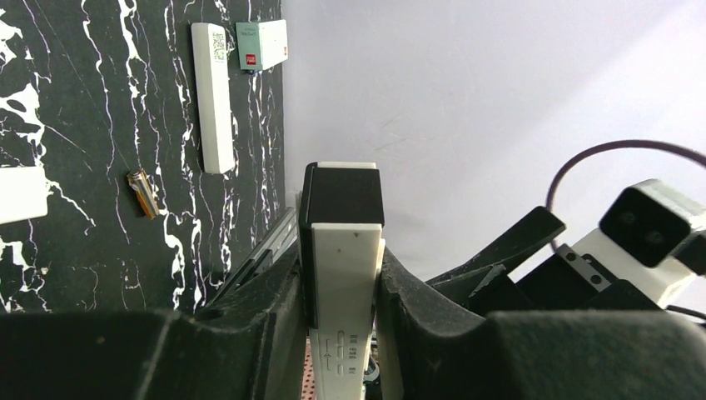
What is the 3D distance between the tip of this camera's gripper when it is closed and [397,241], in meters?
0.67

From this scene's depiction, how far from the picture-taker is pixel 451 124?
0.70 meters

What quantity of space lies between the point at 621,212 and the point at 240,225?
43.1 cm

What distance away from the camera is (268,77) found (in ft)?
1.88

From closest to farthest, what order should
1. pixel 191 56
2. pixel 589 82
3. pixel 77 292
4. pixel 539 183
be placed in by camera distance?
pixel 77 292, pixel 191 56, pixel 589 82, pixel 539 183

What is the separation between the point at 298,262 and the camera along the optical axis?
113mm

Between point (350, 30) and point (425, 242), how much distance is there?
0.46 metres

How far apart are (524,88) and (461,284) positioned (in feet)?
1.88

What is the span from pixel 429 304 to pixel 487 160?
69.2 centimetres

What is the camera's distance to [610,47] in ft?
2.00

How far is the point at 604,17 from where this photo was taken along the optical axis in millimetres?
598

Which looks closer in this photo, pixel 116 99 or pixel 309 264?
pixel 309 264

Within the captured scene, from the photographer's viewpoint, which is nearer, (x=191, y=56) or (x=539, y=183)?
(x=191, y=56)

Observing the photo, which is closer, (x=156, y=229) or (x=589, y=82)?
(x=156, y=229)

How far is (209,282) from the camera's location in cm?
42.7

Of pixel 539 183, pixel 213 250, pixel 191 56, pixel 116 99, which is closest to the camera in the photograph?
pixel 116 99

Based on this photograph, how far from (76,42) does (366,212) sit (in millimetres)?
238

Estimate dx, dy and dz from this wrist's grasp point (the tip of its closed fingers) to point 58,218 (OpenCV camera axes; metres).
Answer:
(-0.174, -0.008, 0.069)

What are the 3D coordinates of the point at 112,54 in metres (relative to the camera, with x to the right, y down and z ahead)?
(-0.165, -0.105, 0.251)

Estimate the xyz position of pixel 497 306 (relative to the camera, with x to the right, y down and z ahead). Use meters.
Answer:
(0.104, 0.071, 0.247)

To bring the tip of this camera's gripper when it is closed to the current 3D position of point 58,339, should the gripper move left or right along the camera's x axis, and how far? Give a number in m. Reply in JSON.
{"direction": "left", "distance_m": 0.024}

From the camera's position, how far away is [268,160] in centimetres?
61.1

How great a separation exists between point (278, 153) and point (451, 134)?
13.26 inches

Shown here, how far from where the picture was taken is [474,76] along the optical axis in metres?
0.66

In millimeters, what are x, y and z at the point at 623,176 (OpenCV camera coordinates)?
(528, -52, 679)

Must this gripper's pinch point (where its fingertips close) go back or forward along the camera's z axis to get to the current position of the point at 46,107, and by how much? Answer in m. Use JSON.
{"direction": "forward", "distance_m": 0.056}

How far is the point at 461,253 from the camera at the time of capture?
795 mm
